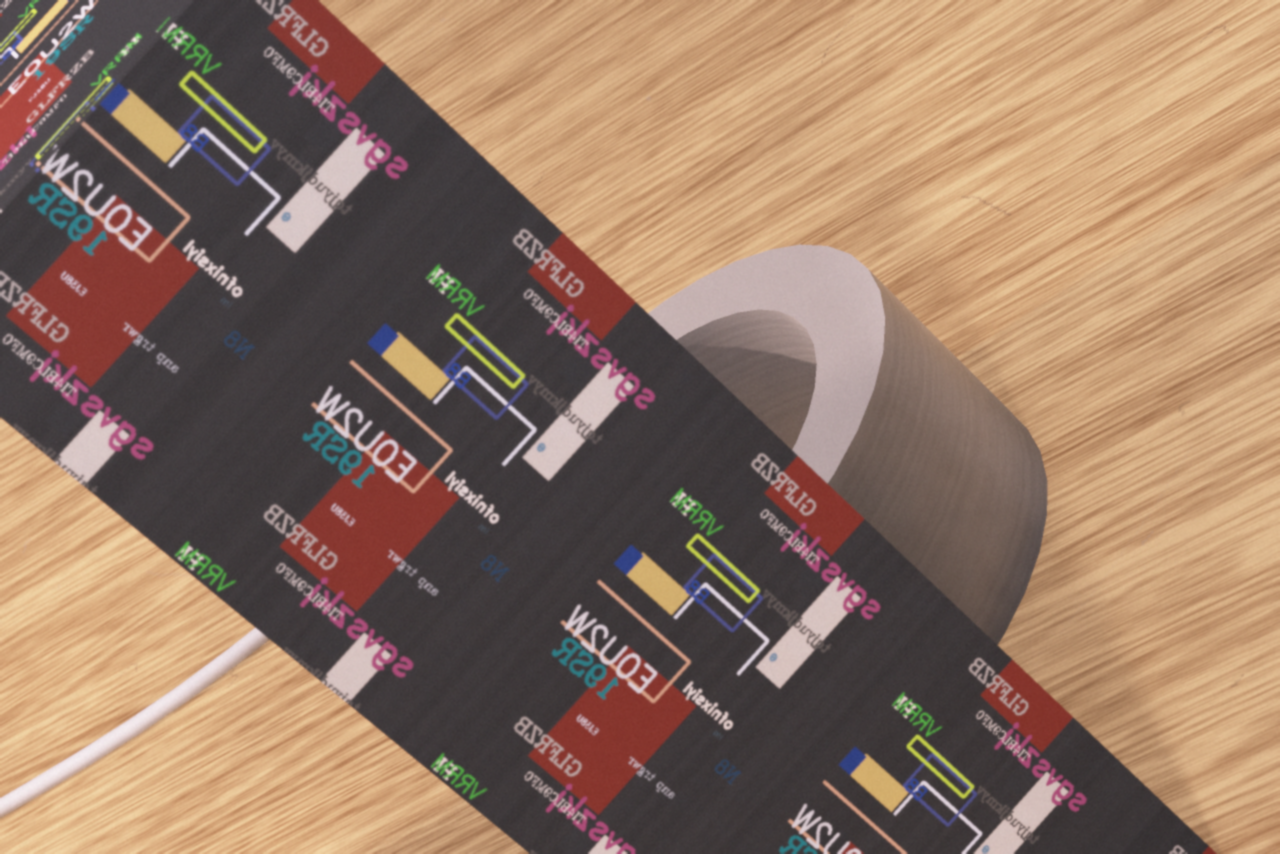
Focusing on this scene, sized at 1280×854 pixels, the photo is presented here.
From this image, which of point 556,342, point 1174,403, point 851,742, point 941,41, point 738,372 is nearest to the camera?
point 556,342

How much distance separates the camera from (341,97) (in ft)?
1.483

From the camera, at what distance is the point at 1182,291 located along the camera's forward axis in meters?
0.649

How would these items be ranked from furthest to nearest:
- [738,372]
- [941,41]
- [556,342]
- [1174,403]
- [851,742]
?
[941,41] > [738,372] > [1174,403] > [851,742] > [556,342]

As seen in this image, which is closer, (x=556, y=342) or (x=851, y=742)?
(x=556, y=342)

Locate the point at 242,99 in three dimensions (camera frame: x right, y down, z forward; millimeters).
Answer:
(-51, -42, 447)

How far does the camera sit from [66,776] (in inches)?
33.49

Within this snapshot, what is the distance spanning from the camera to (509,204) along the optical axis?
0.464 meters

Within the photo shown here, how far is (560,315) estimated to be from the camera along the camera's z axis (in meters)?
0.472

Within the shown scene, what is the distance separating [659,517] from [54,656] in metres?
0.453

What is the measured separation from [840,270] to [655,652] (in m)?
0.165

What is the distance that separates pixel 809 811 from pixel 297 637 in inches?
3.35

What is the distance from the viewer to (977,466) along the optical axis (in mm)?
621

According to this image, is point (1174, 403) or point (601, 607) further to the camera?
point (1174, 403)

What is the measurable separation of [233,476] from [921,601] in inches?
4.19

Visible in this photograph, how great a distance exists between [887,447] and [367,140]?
0.174 meters

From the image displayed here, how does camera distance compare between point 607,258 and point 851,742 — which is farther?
point 607,258

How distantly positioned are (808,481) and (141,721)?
1.243 feet

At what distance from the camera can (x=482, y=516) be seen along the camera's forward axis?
476 millimetres

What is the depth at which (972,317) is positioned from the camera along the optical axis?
27.38 inches

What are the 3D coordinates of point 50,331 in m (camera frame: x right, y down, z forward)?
(-0.076, -0.012, 0.447)

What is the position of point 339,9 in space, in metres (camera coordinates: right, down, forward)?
(-0.094, -0.130, 1.080)

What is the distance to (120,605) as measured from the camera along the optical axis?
90.0 centimetres
